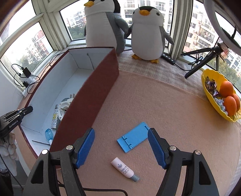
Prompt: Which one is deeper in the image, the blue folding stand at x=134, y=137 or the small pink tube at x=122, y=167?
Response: blue folding stand

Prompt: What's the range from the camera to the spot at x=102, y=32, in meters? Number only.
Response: 0.259

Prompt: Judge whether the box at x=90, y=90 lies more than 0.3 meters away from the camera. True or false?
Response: false

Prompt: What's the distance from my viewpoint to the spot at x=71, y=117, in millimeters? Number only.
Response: 147

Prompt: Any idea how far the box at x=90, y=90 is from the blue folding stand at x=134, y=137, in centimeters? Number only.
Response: 13.9

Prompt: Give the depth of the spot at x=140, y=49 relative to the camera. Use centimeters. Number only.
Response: 28.2

